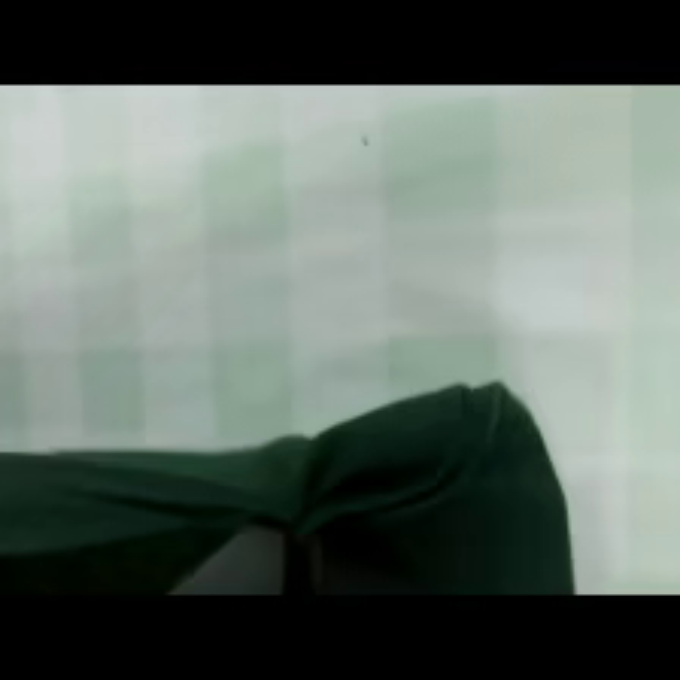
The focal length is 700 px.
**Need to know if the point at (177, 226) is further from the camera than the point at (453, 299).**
Yes

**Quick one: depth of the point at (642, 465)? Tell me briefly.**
Depth: 21.6 cm.

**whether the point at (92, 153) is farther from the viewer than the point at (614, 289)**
Yes

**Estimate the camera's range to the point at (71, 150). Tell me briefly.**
Roughly 32.6 cm.

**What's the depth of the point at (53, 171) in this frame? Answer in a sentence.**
It's 33.4 cm away.

